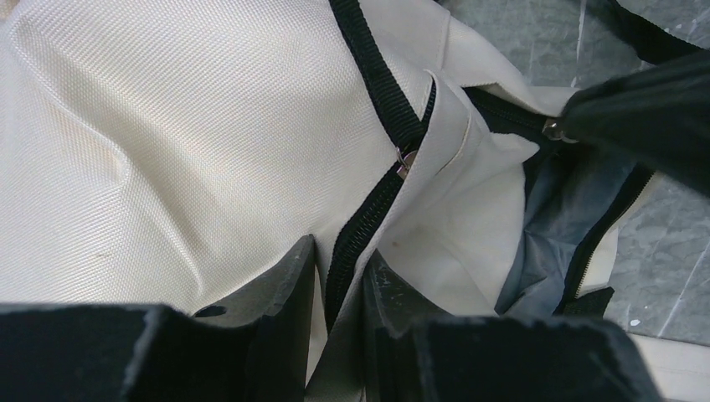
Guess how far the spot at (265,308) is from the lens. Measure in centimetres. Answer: Somewhere near 7.6 cm.
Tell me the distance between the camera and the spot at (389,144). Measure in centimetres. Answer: I'd estimate 12.2 cm.
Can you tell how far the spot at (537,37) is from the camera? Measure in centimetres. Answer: Roughly 25.8 cm.
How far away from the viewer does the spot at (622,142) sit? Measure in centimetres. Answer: Looks like 14.1 cm.
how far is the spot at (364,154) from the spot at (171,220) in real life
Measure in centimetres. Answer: About 7.5 cm.
